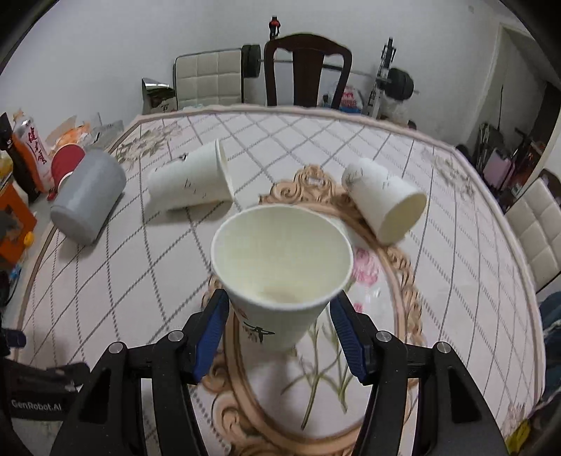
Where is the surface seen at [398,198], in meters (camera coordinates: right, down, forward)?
(0.112, -0.037, 0.178)

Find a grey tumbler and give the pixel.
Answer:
(88, 196)

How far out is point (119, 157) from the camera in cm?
31.6

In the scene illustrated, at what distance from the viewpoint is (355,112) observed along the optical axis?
5.182 ft

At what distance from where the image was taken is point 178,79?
88.6 centimetres

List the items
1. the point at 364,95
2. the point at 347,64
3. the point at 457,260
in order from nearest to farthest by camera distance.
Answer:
the point at 457,260 < the point at 347,64 < the point at 364,95

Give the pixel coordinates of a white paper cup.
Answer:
(281, 267)

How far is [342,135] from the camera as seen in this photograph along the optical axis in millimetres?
370

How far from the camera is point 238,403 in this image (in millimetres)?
129

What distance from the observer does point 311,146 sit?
333 millimetres

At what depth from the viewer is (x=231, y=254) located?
0.381ft

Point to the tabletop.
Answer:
(140, 281)

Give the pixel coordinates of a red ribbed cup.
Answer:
(67, 158)

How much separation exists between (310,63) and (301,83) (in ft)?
0.387

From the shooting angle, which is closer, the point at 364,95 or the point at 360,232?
the point at 360,232

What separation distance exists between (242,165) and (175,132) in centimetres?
20.2

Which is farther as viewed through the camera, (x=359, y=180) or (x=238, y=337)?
(x=359, y=180)

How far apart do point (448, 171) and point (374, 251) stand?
0.342 m

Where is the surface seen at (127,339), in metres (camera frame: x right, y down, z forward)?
(-0.139, 0.093, 0.148)

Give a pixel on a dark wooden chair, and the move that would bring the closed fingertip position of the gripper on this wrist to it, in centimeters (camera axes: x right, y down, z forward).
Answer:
[307,66], offset (13.5, -85.0, 65.3)

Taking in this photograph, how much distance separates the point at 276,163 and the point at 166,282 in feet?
0.703

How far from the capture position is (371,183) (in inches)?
8.13
